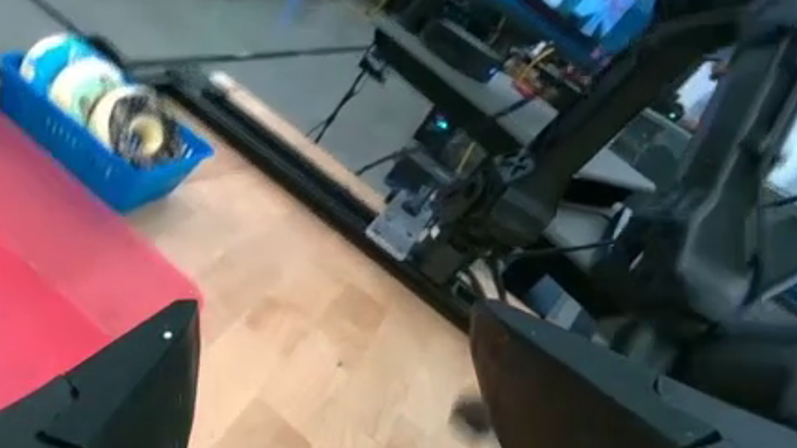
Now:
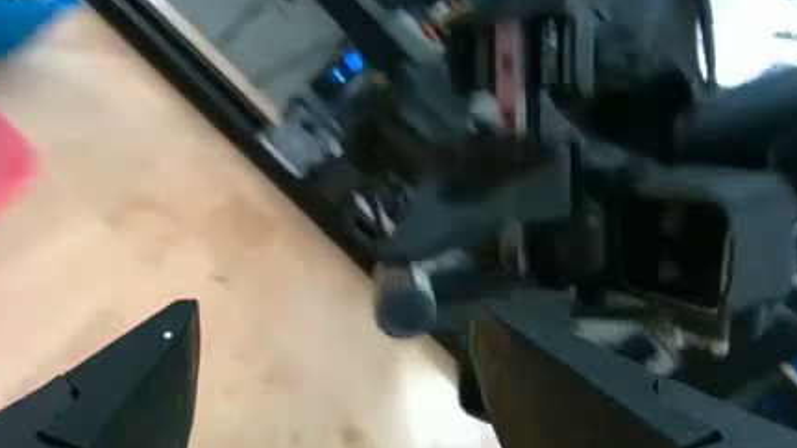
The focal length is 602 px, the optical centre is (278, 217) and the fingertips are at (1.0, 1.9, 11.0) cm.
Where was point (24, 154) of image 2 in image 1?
[181, 281]
